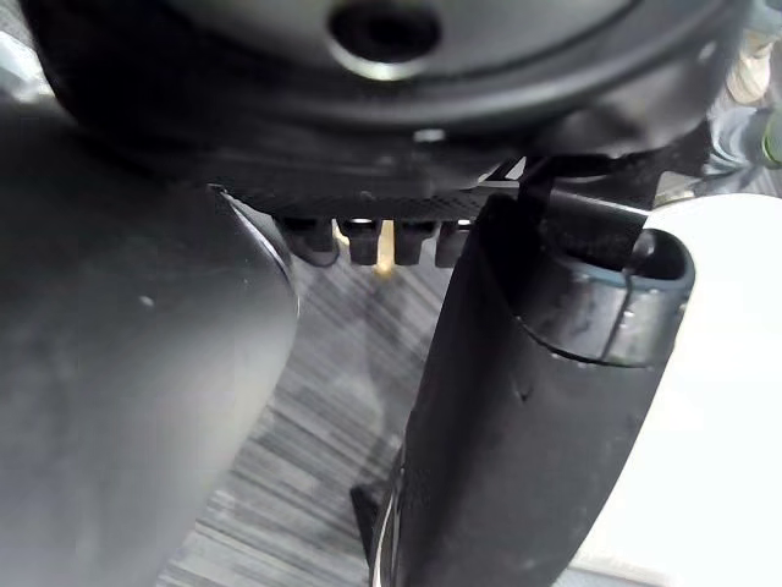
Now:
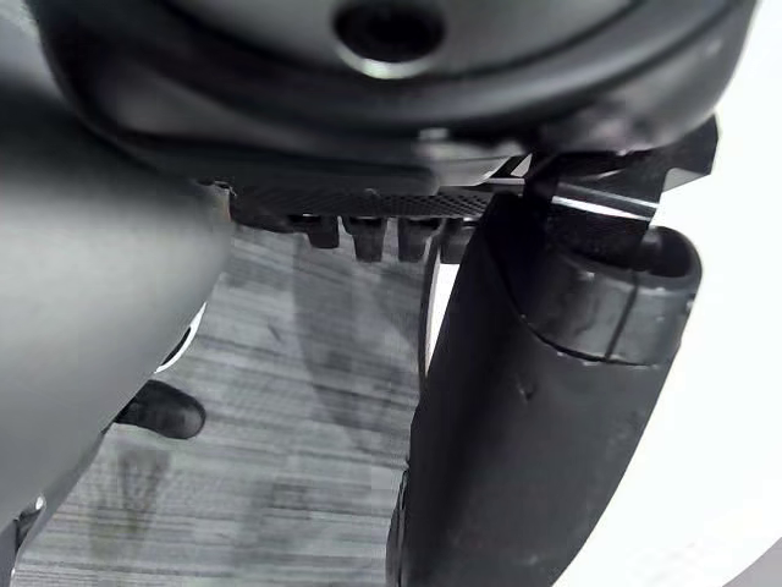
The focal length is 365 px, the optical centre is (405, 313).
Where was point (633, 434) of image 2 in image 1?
on the gripper
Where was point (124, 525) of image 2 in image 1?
hidden
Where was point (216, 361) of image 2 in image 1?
hidden
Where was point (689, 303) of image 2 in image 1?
on the gripper
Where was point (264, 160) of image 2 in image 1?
on the gripper
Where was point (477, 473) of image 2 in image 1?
on the gripper
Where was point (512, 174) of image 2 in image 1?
on the gripper
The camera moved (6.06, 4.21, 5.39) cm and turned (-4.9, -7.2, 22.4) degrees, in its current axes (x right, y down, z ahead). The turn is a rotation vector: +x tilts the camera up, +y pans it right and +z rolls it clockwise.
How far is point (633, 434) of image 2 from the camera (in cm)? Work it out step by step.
Same point in image 1: it moves with the camera, so can't triangulate
Depth by eye ≈ 5.5 cm
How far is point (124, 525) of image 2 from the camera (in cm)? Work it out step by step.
Same point in image 1: hidden, so can't triangulate
Depth by eye ≈ 60.8 cm
